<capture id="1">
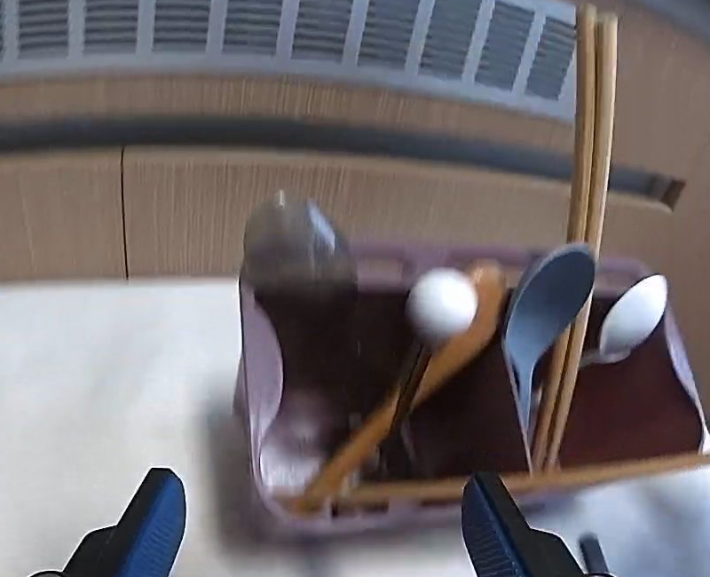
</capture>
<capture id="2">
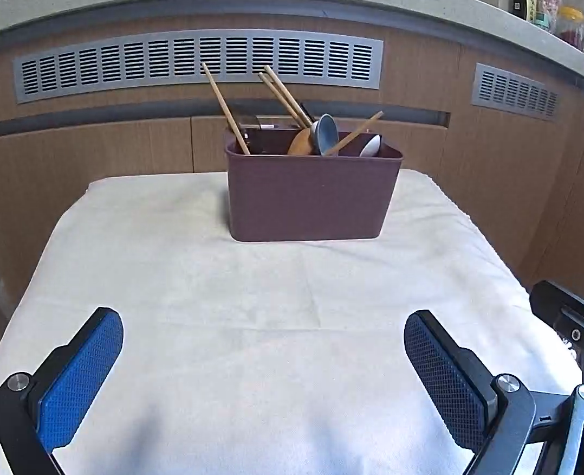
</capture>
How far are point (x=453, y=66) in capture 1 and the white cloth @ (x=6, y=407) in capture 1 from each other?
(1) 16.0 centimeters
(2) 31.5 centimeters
2
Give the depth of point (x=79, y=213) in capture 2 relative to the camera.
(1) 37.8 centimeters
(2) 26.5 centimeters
1
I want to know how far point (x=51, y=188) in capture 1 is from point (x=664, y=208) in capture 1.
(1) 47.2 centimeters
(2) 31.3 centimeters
1
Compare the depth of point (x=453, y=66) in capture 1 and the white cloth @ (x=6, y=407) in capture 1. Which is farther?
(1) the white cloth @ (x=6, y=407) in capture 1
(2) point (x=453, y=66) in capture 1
2
